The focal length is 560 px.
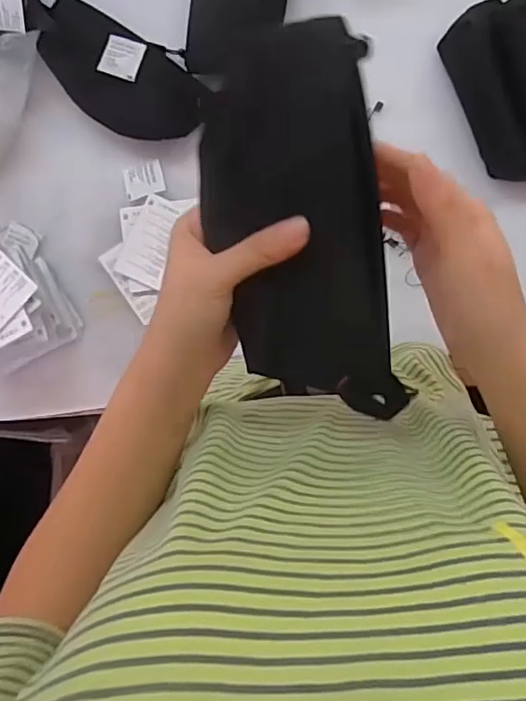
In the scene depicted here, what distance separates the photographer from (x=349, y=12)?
56.3cm

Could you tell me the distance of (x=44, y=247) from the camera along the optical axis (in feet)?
2.012

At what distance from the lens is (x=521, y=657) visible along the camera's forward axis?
0.200 m

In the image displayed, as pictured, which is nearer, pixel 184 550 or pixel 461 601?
pixel 461 601

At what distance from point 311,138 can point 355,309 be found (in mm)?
89

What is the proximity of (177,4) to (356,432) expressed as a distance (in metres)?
0.494

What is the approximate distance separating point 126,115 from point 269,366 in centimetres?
39.5

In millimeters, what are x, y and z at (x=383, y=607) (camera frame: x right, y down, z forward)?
(49, 98, 226)

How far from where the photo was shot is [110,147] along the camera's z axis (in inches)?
23.08

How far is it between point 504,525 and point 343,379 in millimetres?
105

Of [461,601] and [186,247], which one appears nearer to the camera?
[461,601]

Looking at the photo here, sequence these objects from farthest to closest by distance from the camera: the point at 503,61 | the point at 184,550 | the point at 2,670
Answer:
the point at 503,61
the point at 2,670
the point at 184,550

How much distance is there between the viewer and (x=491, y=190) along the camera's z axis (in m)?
0.576

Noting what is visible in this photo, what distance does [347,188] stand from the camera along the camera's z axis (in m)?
0.258

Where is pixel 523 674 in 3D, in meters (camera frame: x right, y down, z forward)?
(0.091, 0.109, 0.198)

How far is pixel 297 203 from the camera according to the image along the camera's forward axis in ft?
0.897

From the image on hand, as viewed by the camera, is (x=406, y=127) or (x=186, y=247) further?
(x=406, y=127)

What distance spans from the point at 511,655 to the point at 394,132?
517 millimetres

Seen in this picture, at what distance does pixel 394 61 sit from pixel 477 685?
0.572m

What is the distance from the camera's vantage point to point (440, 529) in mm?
249

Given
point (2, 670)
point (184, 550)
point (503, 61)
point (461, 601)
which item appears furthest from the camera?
point (503, 61)

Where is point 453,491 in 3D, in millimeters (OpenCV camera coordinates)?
(95, 67, 275)

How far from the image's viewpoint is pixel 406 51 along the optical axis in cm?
56.8
